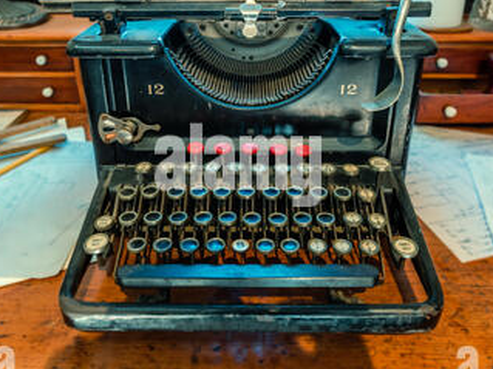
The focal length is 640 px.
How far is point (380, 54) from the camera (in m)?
0.49
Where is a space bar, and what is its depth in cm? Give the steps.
Location: (248, 277)
Opposite edges: (118, 277), (377, 274)
Size in pixels = sqrt((377 - 118)^2 + (277 - 274)^2) = 259 px
True size ≈ 17.8 cm
Distance from the camera = focal length * true size / size in pixels = 640 * 17.8 / 259 = 44.0 cm
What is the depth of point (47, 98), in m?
0.74
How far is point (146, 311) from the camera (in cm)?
41.8
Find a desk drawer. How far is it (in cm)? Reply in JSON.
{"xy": [489, 105], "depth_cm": 69.3}
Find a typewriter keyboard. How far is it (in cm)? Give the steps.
Location: (251, 232)
Opposite edges: (87, 238), (402, 229)
Size in pixels = sqrt((402 - 87)^2 + (238 - 229)^2) = 315 px
True size ≈ 24.2 cm
Distance from the camera = focal length * true size / size in pixels = 640 * 24.2 / 315 = 49.2 cm
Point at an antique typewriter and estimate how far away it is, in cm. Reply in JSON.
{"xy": [251, 155], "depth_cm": 51.9}
